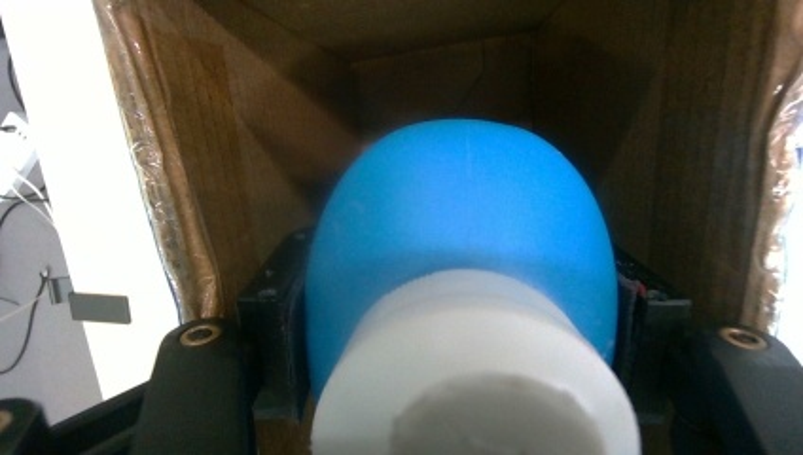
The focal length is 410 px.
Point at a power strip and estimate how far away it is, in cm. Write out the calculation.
Pixel: (17, 150)
Edges: (18, 114), (18, 190)
Size in the image = 190 - 114 = 76 px
Real size ≈ 18.8 cm
Distance from the camera = focal length · real size / size in the image = 410 · 18.8 / 76 = 101.4 cm
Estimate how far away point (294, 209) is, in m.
0.116
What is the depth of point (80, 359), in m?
1.141
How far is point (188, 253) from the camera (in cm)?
7.7
